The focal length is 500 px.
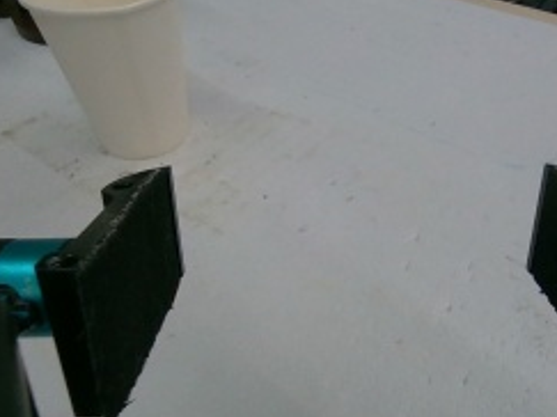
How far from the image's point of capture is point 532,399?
17.5cm

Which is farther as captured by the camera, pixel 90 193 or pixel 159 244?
pixel 90 193

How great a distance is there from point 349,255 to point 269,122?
12.2cm

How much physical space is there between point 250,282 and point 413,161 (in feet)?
0.397

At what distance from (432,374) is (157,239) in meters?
0.130

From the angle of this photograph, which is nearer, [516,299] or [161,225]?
[161,225]

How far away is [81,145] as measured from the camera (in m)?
0.313

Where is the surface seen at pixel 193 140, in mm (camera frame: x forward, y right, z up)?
(309, -51, 41)

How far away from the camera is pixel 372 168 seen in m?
0.278

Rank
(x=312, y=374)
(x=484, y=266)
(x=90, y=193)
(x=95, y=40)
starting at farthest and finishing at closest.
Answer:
(x=90, y=193) → (x=95, y=40) → (x=484, y=266) → (x=312, y=374)

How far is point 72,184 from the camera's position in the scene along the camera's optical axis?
0.936 feet

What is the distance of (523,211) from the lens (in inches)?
9.65

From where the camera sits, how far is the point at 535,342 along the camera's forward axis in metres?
0.192

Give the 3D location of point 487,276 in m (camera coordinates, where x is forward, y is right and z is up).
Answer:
(0.218, 0.095, -0.031)

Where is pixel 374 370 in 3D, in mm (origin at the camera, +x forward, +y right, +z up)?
(190, 38, -63)

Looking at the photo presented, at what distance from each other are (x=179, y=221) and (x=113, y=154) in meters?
0.076

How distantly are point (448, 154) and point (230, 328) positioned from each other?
16.2 cm

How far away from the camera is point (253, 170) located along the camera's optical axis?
284mm

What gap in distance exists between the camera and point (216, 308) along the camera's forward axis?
0.217 meters

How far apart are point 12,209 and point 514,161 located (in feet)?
0.904

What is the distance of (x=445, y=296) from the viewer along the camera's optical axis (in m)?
0.212

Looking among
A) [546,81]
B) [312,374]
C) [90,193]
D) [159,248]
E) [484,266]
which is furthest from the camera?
[546,81]

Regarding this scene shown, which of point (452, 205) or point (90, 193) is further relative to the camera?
point (90, 193)
